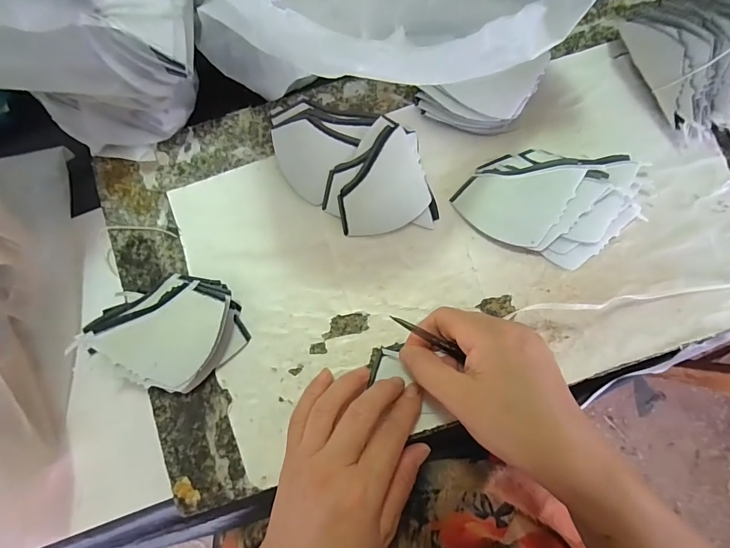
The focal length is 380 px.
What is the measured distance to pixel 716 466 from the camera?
1.00 meters

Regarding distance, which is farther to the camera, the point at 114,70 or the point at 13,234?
the point at 13,234

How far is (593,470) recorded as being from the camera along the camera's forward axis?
20.6 cm

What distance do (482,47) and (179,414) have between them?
318 millimetres

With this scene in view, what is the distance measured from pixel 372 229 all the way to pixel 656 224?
230mm

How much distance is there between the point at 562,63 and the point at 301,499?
15.55 inches

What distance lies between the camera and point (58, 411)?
32.0 centimetres

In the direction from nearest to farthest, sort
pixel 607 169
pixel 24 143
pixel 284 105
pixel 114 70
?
pixel 114 70 < pixel 607 169 < pixel 284 105 < pixel 24 143

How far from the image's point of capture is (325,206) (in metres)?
0.31

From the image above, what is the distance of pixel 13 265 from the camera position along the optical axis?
0.29 metres

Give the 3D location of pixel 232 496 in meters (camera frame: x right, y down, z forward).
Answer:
(-0.100, 0.168, 0.291)

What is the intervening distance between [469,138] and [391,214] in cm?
9.5

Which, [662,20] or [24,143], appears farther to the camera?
[24,143]

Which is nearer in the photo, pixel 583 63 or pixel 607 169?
pixel 607 169

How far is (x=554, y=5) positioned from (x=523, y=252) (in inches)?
6.60

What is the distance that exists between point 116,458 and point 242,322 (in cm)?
17.0

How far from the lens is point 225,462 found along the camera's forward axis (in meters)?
0.29

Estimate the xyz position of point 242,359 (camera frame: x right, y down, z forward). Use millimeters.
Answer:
(-96, 67, 302)

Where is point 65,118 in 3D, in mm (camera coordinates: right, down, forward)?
(-233, -121, 298)

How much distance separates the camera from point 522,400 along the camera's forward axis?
216 millimetres

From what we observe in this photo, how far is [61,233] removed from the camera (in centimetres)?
32.1

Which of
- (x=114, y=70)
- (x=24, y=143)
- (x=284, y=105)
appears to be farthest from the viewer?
(x=24, y=143)

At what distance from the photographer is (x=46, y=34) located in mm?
235
